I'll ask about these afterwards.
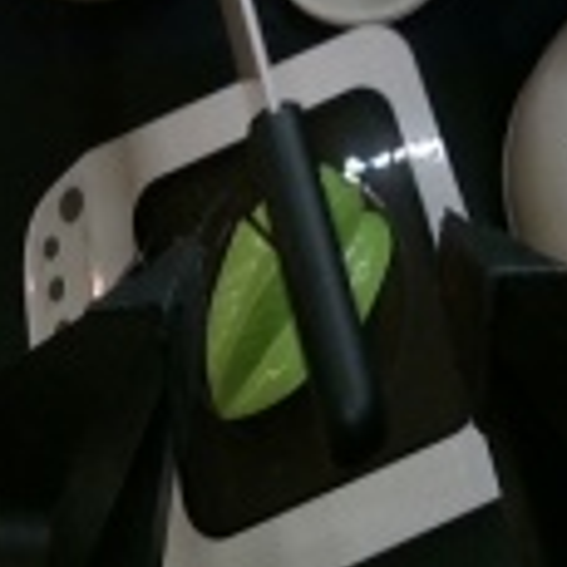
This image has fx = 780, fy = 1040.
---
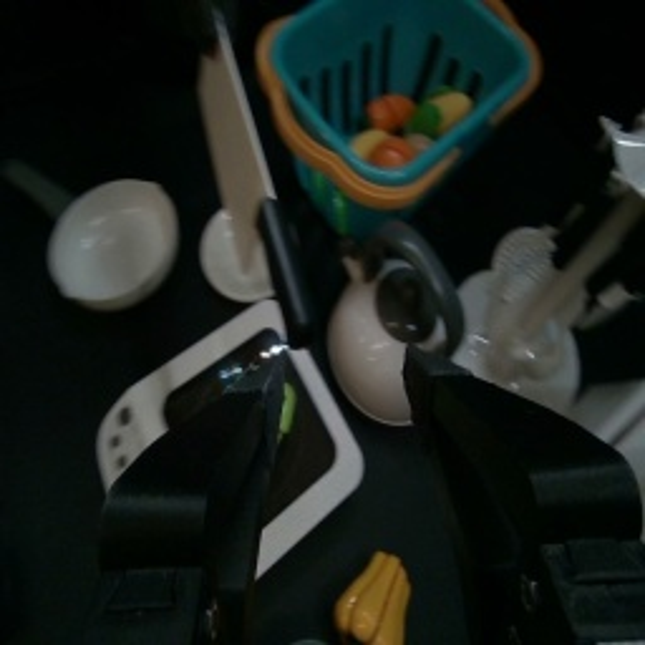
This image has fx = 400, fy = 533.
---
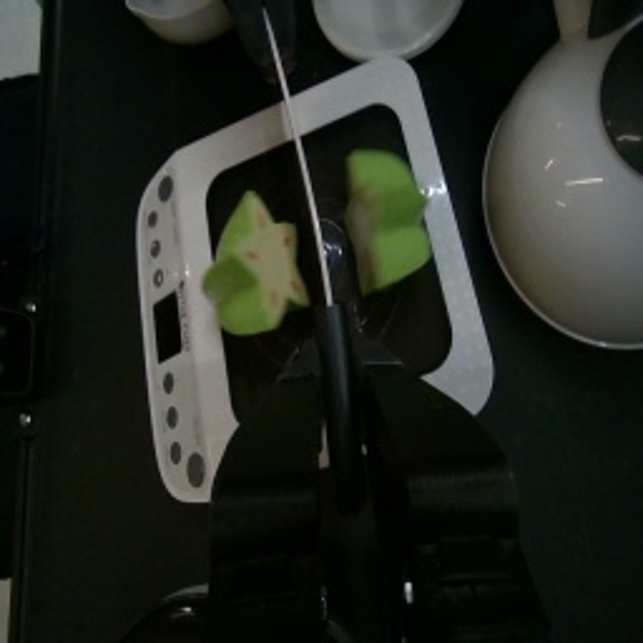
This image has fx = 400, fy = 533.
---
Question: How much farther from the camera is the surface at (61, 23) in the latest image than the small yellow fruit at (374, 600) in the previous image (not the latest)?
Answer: 44 mm.

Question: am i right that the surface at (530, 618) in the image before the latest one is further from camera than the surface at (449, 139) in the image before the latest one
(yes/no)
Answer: No.

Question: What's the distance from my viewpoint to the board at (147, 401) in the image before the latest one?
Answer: 334 mm.

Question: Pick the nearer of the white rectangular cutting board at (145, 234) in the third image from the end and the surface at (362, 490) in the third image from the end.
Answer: The surface at (362, 490) in the third image from the end.

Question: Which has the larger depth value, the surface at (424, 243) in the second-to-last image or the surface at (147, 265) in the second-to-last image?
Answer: The surface at (147, 265) in the second-to-last image.

